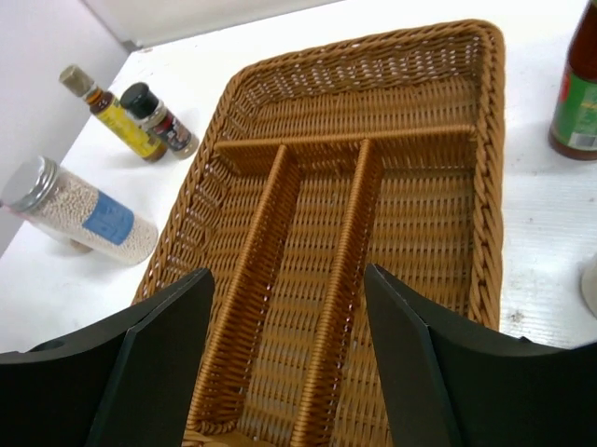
how far away is the spot at pixel x=474, y=301 from the camera in this shot
Answer in mm. -> 220 mm.
From the viewpoint of this shot, is the spot at pixel x=445, y=223 under 680 mm away? -> Yes.
What distance is there between the spot at pixel x=474, y=301 and the spot at pixel x=427, y=33, in mm? -> 257 mm.
The spot at pixel x=427, y=33 and the spot at pixel x=118, y=174: which is further from the camera? -> The spot at pixel x=118, y=174.
